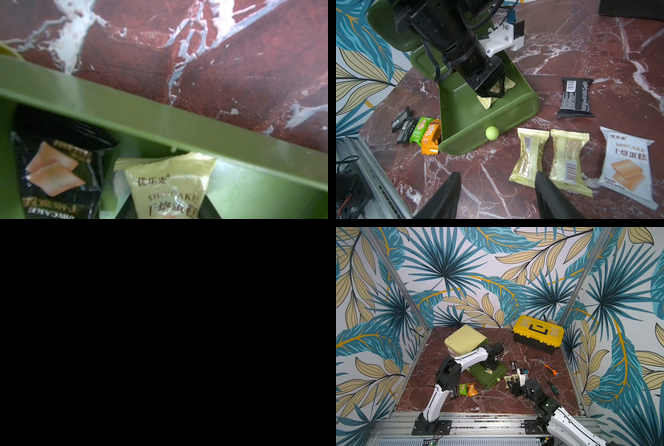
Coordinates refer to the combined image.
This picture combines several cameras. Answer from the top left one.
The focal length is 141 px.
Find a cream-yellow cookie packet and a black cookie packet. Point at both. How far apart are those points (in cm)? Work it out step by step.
Cream-yellow cookie packet: at (168, 190), depth ≈ 7.1 cm
Black cookie packet: at (57, 177), depth ≈ 7.4 cm
Difference in the image plane ≈ 5.8 cm
Depth difference = 7.4 - 7.1 = 0.3 cm
Straight-line distance = √(difference in the image plane² + depth difference²) = √(5.8² + 0.3²) = 5.8 cm
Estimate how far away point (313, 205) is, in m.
0.092
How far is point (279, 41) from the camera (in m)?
0.073
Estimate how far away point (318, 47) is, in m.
0.073
